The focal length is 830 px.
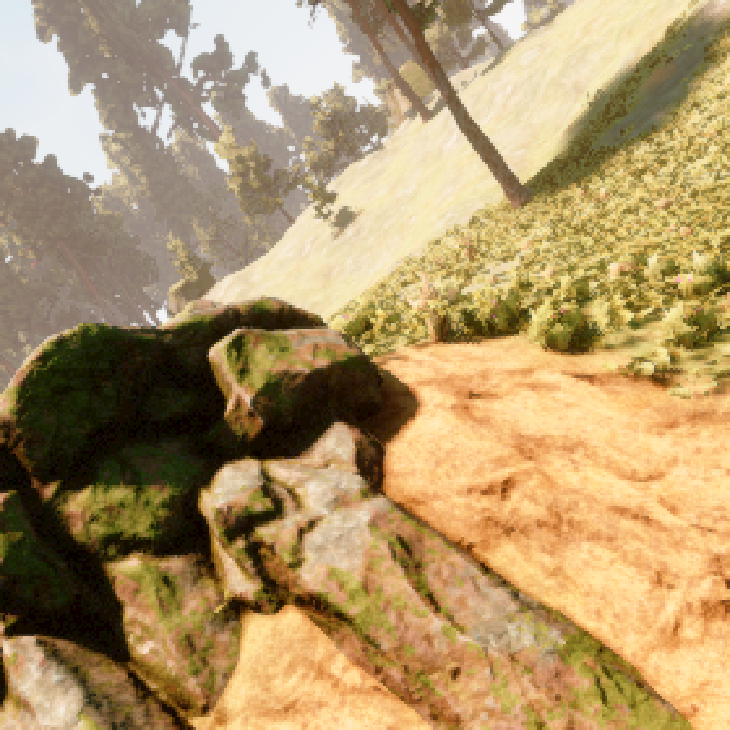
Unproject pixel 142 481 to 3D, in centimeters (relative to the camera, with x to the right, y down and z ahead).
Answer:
(-229, 121, 820)

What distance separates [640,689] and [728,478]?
2354 mm

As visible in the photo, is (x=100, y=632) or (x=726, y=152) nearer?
(x=100, y=632)

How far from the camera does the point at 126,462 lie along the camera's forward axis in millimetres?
8350

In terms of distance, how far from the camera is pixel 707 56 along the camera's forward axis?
104 ft

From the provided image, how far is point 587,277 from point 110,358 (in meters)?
7.78

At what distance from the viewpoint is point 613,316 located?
1095cm

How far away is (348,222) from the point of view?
55718 millimetres

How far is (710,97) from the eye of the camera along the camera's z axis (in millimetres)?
29098

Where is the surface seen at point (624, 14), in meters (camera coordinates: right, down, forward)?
(12.33, -16.82, 45.18)

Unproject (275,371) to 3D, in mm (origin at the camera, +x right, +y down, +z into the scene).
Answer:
(-974, 110, 8664)

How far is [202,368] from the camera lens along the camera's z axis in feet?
30.3

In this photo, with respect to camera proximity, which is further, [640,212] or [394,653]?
[640,212]

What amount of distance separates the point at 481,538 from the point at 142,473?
3424 millimetres

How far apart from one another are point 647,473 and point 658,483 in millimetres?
170

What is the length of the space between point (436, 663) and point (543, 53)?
160 feet

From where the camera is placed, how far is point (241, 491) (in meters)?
7.61

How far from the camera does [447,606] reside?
21.9 feet

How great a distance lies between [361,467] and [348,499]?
2.08ft

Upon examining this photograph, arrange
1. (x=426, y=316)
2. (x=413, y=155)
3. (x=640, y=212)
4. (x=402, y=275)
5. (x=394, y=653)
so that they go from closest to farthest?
1. (x=394, y=653)
2. (x=426, y=316)
3. (x=640, y=212)
4. (x=402, y=275)
5. (x=413, y=155)

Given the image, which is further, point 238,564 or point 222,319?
point 222,319

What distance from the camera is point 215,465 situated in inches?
336

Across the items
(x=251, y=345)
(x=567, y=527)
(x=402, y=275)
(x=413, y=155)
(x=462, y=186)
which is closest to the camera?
(x=567, y=527)
